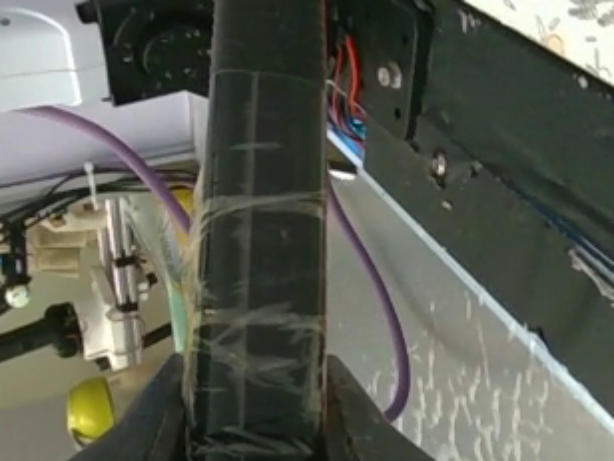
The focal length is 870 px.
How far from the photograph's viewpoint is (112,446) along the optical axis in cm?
9.6

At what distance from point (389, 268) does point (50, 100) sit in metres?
0.217

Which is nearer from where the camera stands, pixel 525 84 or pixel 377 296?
pixel 525 84

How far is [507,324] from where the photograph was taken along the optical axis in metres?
0.414

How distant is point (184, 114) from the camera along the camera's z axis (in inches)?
33.51

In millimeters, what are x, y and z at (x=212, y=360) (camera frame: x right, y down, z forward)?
(-12, 17, 110)

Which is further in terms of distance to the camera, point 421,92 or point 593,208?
point 421,92

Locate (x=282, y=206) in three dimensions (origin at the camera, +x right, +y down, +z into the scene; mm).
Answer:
(-4, -3, 121)

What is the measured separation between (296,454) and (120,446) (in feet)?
0.075

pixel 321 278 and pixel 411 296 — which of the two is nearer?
pixel 321 278

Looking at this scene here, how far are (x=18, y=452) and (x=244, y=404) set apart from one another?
8.674ft

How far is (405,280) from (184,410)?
39.8 cm

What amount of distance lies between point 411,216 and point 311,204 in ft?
1.182

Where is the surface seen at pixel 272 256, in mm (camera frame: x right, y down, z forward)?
(-5, 4, 117)

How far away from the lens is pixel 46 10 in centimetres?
41.0

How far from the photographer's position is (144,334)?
53.16 inches

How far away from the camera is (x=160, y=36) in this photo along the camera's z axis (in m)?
0.429

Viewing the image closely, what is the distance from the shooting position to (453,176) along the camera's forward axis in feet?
1.406

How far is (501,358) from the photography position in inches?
16.72

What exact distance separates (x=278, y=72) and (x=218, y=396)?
0.052 m

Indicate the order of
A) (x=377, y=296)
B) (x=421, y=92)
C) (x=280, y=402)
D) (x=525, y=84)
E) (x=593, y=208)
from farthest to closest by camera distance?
(x=377, y=296) > (x=421, y=92) > (x=525, y=84) > (x=593, y=208) > (x=280, y=402)

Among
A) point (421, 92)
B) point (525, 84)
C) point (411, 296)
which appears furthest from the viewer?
point (411, 296)

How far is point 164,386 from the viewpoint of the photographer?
0.118 m
